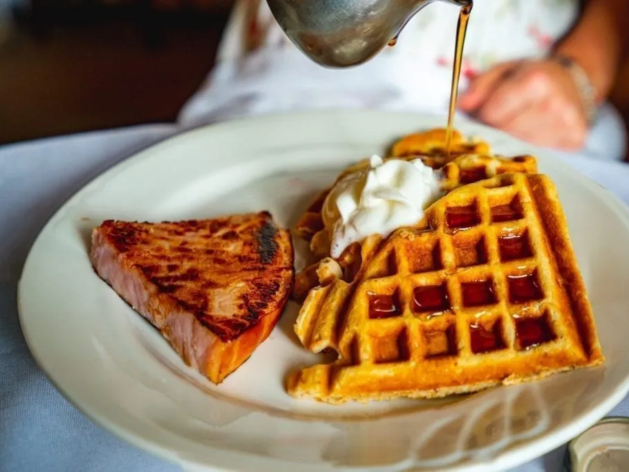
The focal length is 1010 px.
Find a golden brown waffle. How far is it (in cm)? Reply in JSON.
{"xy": [454, 300], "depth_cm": 41.0}
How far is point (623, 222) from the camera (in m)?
0.455
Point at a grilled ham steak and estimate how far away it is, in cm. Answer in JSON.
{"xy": [201, 282], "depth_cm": 42.6}
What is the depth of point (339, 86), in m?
0.617
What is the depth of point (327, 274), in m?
0.428
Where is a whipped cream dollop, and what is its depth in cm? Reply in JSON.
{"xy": [379, 200], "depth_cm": 43.3}
